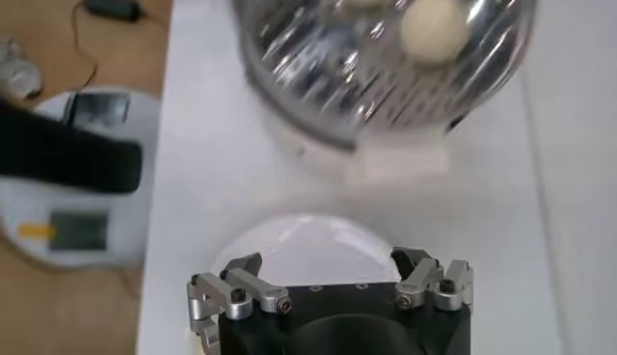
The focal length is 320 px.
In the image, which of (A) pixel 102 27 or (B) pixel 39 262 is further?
(A) pixel 102 27

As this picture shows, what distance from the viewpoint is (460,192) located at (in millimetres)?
503

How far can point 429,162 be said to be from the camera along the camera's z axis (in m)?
0.30

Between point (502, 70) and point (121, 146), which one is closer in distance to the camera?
point (502, 70)

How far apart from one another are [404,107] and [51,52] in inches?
58.73

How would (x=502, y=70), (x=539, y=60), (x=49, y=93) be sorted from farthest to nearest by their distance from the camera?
(x=49, y=93)
(x=539, y=60)
(x=502, y=70)

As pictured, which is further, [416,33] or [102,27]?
[102,27]

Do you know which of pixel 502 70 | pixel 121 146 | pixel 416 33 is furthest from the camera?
pixel 121 146

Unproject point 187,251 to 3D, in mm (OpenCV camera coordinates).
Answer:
(-173, 95, 443)

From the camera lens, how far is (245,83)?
508 mm

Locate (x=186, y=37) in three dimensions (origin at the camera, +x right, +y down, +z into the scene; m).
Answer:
(-0.203, -0.239, 0.515)

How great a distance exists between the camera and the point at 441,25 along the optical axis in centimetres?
32.6

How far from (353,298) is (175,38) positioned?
52.1 centimetres

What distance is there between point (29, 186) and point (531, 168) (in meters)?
1.23

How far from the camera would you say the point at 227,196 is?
0.47 metres

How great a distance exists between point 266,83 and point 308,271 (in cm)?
25.5

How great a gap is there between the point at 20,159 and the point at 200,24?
49.9 cm

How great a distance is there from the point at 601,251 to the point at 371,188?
14.96 inches

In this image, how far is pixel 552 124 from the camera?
54.0 cm

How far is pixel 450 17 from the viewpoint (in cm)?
32.3

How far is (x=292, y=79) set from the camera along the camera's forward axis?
1.140 feet

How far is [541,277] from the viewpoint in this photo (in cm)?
48.3

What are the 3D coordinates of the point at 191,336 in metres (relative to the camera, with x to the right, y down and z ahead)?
(-0.156, 0.199, 0.411)
